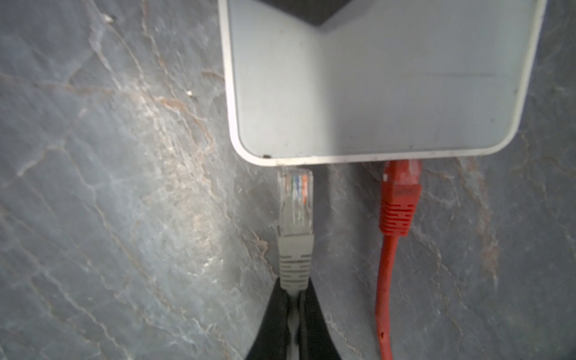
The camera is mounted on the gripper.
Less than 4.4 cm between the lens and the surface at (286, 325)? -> no
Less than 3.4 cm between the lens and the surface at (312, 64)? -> no
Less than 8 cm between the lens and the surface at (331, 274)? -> no
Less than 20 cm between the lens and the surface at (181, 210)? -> yes
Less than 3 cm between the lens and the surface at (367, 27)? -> no
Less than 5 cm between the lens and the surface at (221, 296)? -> no
